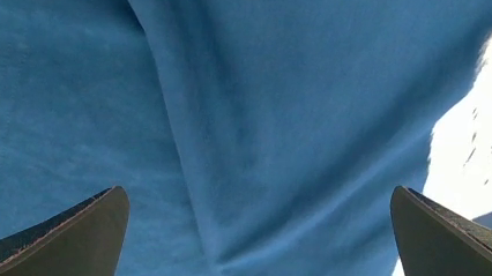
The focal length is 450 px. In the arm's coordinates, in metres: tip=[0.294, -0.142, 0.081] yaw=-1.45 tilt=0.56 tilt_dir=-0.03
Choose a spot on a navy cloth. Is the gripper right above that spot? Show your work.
Navy cloth: pixel (230, 39)
Spot straight below the gripper: (246, 135)
Gap right in the image ≈ -0.007 m
Gap up in the image ≈ 0.044 m
Image right, in the arm's axes = (cos(yaw), sin(yaw)) = (cos(-1.45), sin(-1.45)) = (0.121, -0.993)
Image up, in the arm's axes = (-sin(yaw), cos(yaw)) = (0.993, 0.121)
Move = gap right × image right + gap up × image up = -0.007 × (0.121, -0.993) + 0.044 × (0.993, 0.121) = (0.043, 0.012) m
Goal = tip + move = (0.294, -0.142) + (0.043, 0.012) = (0.337, -0.130) m
Distance to move = √(0.043² + 0.012²) = 0.045 m
Lined up (within 0.02 m)? 0.045 ≥ 0.02, so no
